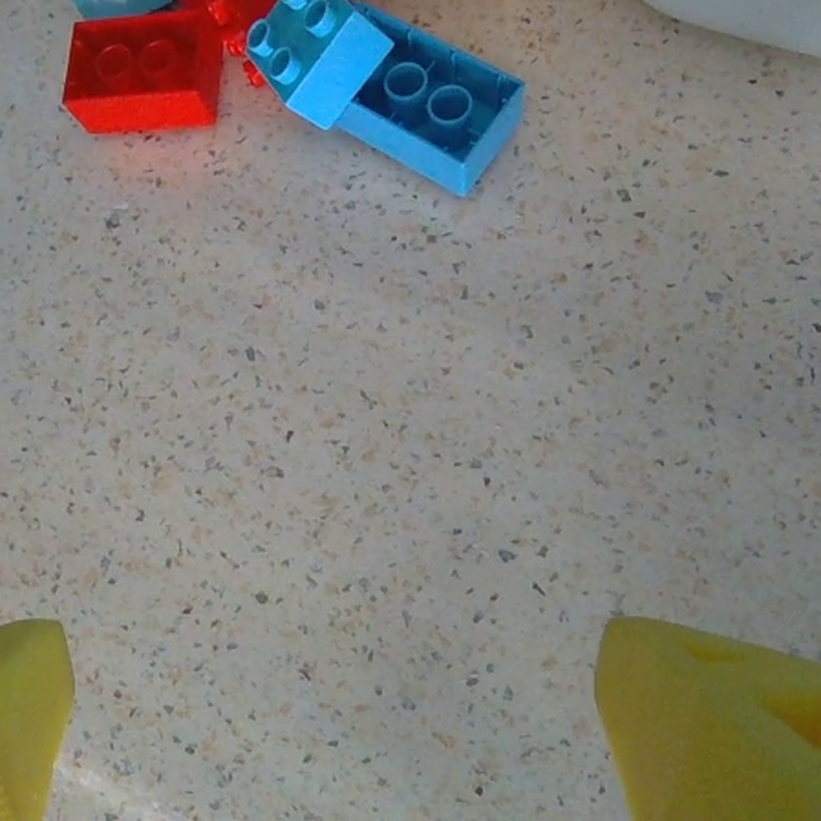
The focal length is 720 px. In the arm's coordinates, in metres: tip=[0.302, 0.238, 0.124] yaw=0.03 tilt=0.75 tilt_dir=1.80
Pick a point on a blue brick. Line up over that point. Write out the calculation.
Blue brick: at (315, 52)
Spot straight below the gripper: (403, 622)
Error right in the image: about -0.014 m
Error up in the image: about 0.153 m
Image right, in the arm's axes = (cos(yaw), sin(yaw)) = (cos(0.03), sin(0.03)) = (1.000, 0.030)
Image up, in the arm's axes = (-sin(yaw), cos(yaw)) = (-0.030, 1.000)
Move = error right * image right + error up * image up = -0.014 * (1.000, 0.030) + 0.153 * (-0.030, 1.000) = (-0.019, 0.153) m
New position = tip + move = (0.302, 0.238) + (-0.019, 0.153) = (0.283, 0.391) m
Length of the move = sqrt((-0.019)^2 + 0.153^2) = 0.154 m
Lined up to begin with (within 0.02 m)? 0.154 >= 0.02, so no
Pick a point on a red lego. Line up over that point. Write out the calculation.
Red lego: at (141, 72)
Spot straight below the gripper: (403, 622)
Error right in the image: about -0.078 m
Error up in the image: about 0.173 m
Image right, in the arm's axes = (cos(yaw), sin(yaw)) = (cos(0.03), sin(0.03)) = (1.000, 0.030)
Image up, in the arm's axes = (-sin(yaw), cos(yaw)) = (-0.030, 1.000)
Move = error right * image right + error up * image up = -0.078 * (1.000, 0.030) + 0.173 * (-0.030, 1.000) = (-0.083, 0.171) m
New position = tip + move = (0.302, 0.238) + (-0.083, 0.171) = (0.219, 0.409) m
Length of the move = sqrt((-0.083)^2 + 0.171^2) = 0.190 m
Lined up to begin with (within 0.02 m)? 0.190 >= 0.02, so no
